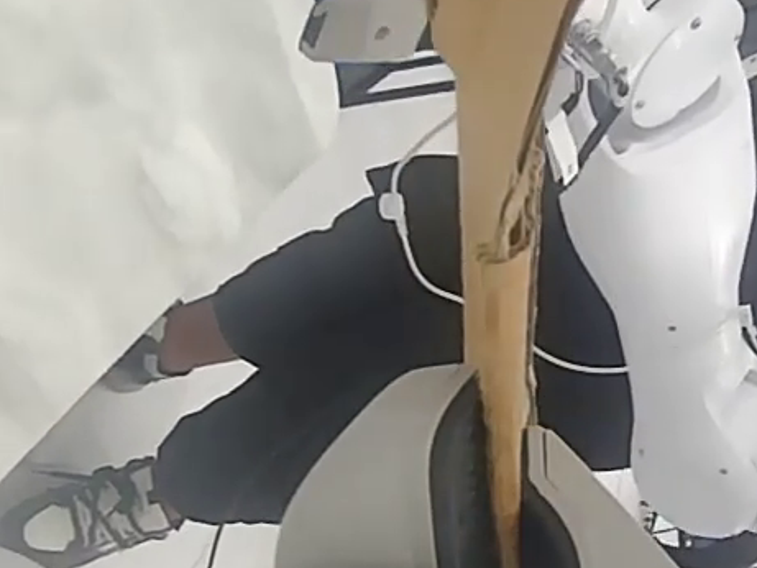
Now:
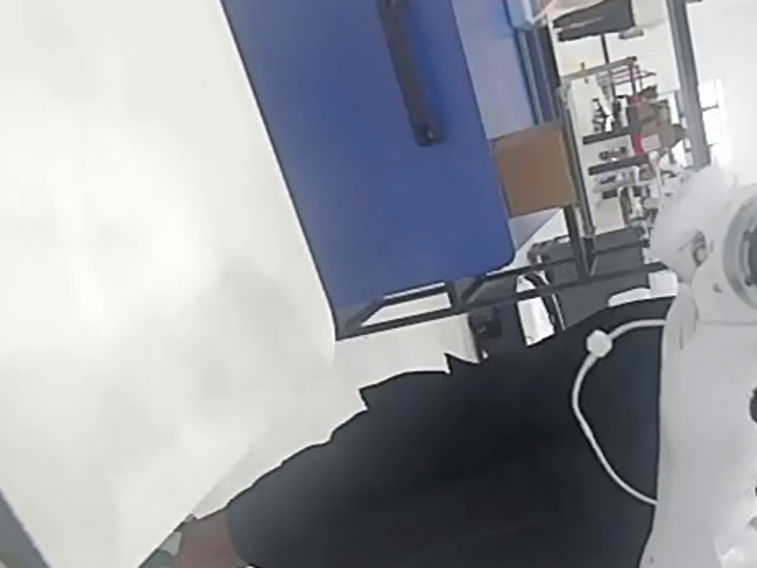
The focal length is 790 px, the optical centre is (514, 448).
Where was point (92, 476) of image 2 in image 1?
[6, 280]
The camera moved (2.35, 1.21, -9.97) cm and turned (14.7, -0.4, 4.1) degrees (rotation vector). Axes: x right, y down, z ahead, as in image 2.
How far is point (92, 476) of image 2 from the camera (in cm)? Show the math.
Same point in image 1: (6, 280)
Lens distortion: too large to triangulate
Depth ≈ 40.1 cm
